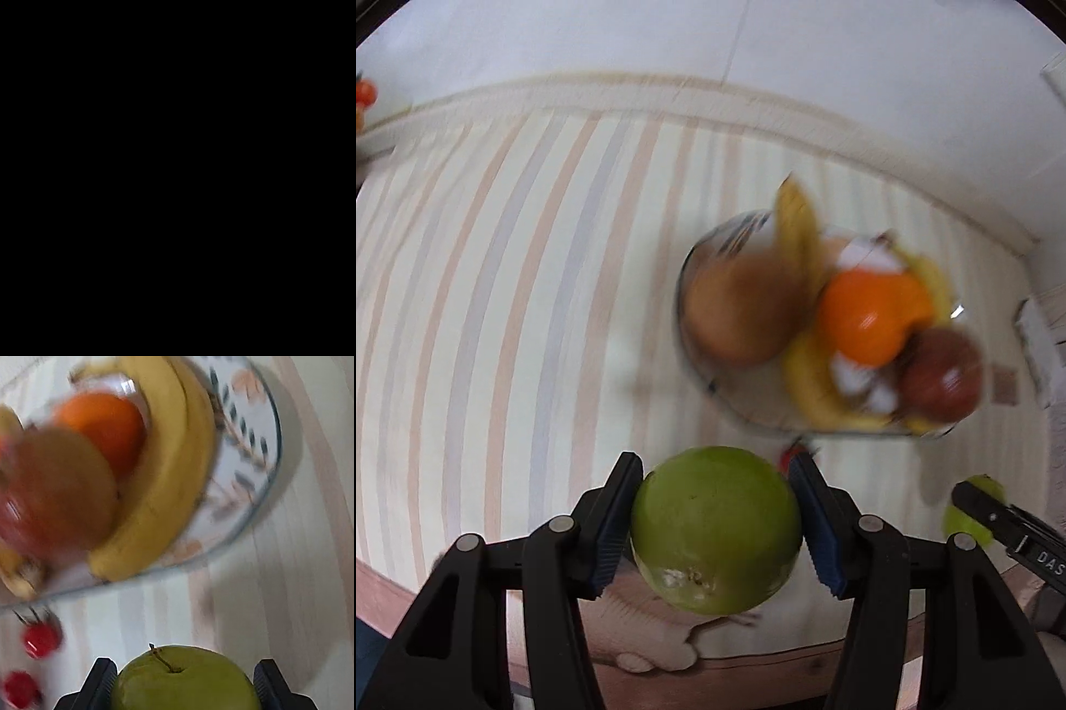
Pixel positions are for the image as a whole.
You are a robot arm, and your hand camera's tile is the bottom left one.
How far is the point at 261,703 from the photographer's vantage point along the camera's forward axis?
0.305 feet

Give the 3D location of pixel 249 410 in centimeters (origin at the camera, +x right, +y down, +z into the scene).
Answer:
(4.2, -7.3, 18.0)

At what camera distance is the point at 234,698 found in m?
0.085

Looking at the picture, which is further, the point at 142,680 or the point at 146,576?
the point at 146,576

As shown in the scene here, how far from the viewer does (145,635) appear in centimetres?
18.7

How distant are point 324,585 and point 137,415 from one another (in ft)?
0.448

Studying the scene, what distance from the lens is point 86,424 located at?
172 millimetres

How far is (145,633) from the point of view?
188 mm

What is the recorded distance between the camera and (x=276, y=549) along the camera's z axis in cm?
16.9

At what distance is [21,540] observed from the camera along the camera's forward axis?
13.3cm

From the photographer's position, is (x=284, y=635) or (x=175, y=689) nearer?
(x=175, y=689)

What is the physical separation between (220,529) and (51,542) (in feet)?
0.266

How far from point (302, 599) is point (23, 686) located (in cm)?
19.3

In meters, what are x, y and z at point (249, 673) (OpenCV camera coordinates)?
(0.038, 0.072, 0.157)

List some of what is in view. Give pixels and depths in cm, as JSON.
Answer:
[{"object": "banana", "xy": [171, 457], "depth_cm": 16.4}, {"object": "plate", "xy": [253, 398], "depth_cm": 17.9}]

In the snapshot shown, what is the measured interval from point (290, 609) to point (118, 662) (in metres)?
0.109

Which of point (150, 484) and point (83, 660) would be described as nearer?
point (150, 484)

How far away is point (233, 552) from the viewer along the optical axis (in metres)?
0.179
